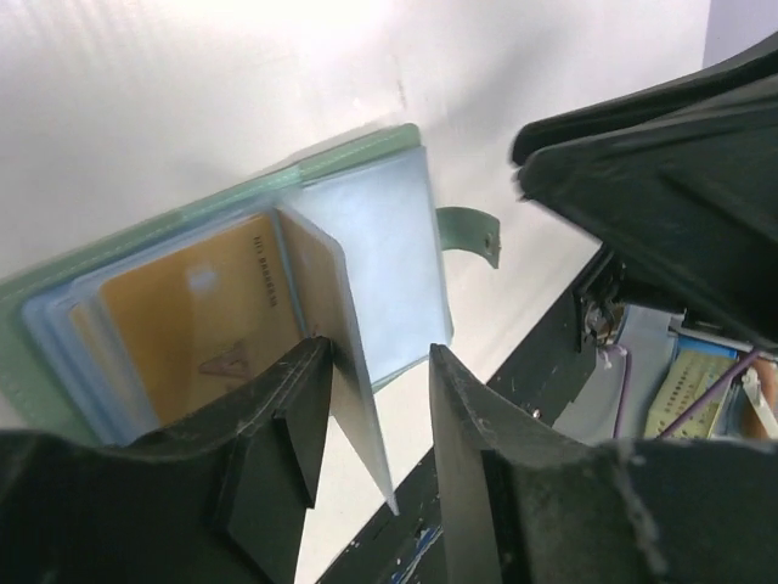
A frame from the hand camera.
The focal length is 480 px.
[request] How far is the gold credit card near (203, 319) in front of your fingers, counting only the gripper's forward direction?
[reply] 0.006 m
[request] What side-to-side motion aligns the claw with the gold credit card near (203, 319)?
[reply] Left 0.056 m
